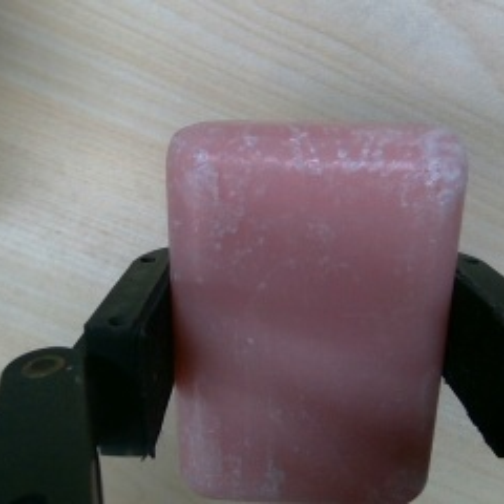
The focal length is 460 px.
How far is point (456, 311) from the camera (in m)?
0.083
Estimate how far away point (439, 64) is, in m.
0.136
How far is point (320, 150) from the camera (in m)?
0.066
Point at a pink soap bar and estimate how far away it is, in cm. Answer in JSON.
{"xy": [316, 206], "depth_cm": 6.7}
